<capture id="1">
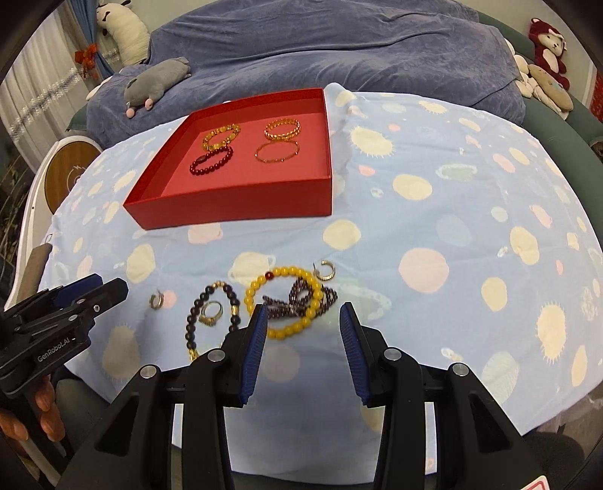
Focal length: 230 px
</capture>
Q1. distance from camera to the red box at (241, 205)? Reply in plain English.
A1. Somewhere near 21.6 centimeters.

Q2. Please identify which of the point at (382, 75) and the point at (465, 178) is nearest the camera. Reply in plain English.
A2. The point at (465, 178) is nearer the lens.

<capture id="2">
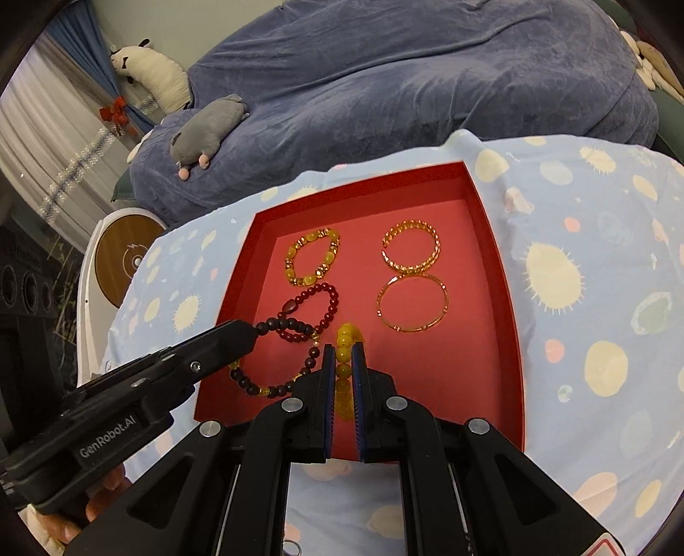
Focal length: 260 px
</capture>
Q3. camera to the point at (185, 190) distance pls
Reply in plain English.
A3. Maybe 91.9 centimeters.

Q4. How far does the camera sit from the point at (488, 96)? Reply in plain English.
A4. About 49.7 centimeters.

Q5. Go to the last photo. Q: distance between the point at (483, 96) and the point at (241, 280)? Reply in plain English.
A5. Around 74.2 centimeters, point to point.

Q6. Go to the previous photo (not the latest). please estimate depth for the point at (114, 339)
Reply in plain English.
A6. 17.9 centimeters or so.

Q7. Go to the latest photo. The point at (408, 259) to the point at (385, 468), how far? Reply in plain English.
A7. roughly 17.8 centimeters

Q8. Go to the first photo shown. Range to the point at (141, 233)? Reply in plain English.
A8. 25.1 centimeters or so.

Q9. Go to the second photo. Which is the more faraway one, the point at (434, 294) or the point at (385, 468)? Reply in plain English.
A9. I'd go with the point at (434, 294).

